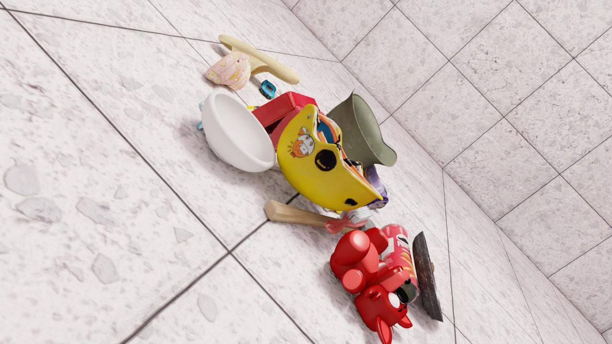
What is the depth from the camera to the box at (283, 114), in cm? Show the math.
Edges: (265, 129), (314, 98)
Physical span parallel to the image plane ~ 14.2 cm
Apparent span = sqrt((314 - 265)**2 + (129 - 98)**2) = 58 px
Focal length ~ 440 px
Depth = focal length * physical span / apparent span = 440 * 14.2 / 58 = 107.7 cm
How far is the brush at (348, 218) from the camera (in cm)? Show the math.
Edges: (325, 228), (372, 213)
Physical span parallel to the image plane ~ 10.2 cm
Apparent span = sqrt((372 - 325)**2 + (228 - 213)**2) = 49 px
Depth = focal length * physical span / apparent span = 440 * 10.2 / 49 = 91.6 cm
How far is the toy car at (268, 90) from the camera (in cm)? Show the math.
Edges: (261, 83), (274, 96)
Physical span parallel to the image plane ~ 5.4 cm
Apparent span = sqrt((274 - 261)**2 + (96 - 83)**2) = 18 px
Depth = focal length * physical span / apparent span = 440 * 5.4 / 18 = 132.0 cm
